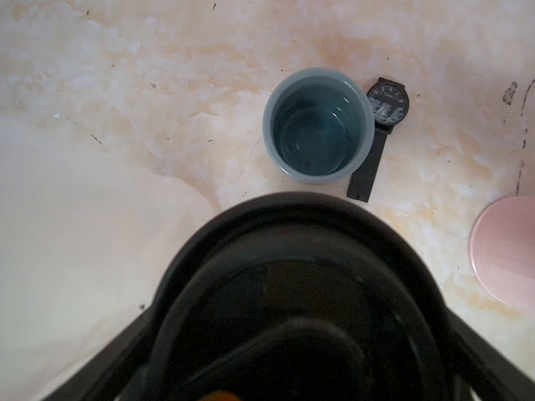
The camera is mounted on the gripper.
**Question:** What distance is the black watch located at (x=385, y=111) from the robot's fingertips? In cm, please. Answer in JSON.
**Answer:** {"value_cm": 20.3}

**Question:** Is the short grey-blue cup located at (x=317, y=125) sitting left or right of the fingertips? Answer in JSON.
**Answer:** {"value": "right"}

**Question:** What's the approach-axis offset to the short grey-blue cup located at (x=317, y=125) from the fingertips? In cm, please. Answer in JSON.
**Answer:** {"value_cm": 17.2}

**Question:** From what the wrist cam shows, up or down to be dead-on the short grey-blue cup located at (x=317, y=125)? Answer in JSON.
**Answer:** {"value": "up"}

